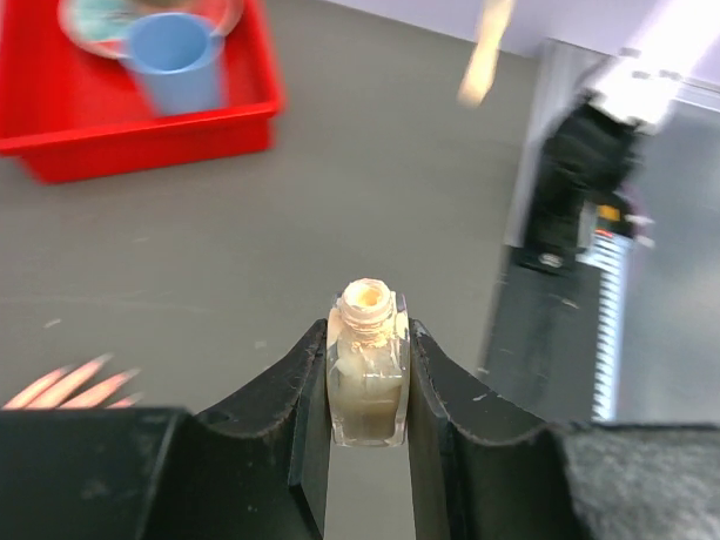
[INFO] z offset the point at [711, 133] from the point at [237, 133]: 110 mm
[INFO] dist the point at [684, 371] to the point at [489, 254]: 227 mm
[INFO] the point at [489, 254] depth value: 507 mm
[INFO] camera range to the point at [153, 12]: 597 mm
[INFO] the point at [711, 133] to the point at [641, 85] straight line: 347 mm
[INFO] the point at [470, 301] ↔ the point at [153, 12] distance: 546 mm
[INFO] depth of the point at [470, 301]: 479 mm
[INFO] the point at [684, 371] distance to camera: 454 mm
